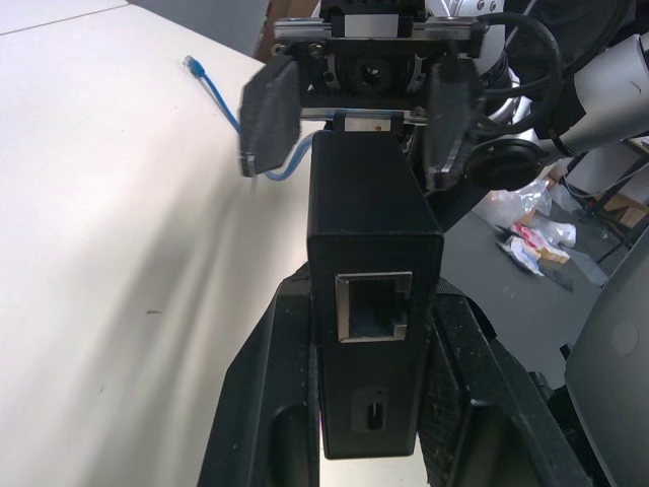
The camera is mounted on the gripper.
Prompt: I'd like to know which is nearer the camera: the point at (408, 124) or the point at (384, 388).
Response: the point at (384, 388)

Prompt: I'd like to know which is nearer the camera: the point at (301, 33) or the point at (377, 193).
Response: the point at (377, 193)

Prompt: I'd like to know which is nearer the camera: the point at (280, 303) or the point at (107, 259).
Response: the point at (280, 303)

Prompt: At what distance from the camera does the point at (155, 357) appear?
Response: 19.1 centimeters

Prompt: need distance the point at (301, 33) to the point at (155, 357)
Response: 15.6 centimeters

Prompt: how far is it the point at (280, 303) to the point at (384, 388)
Response: 2.5 centimeters

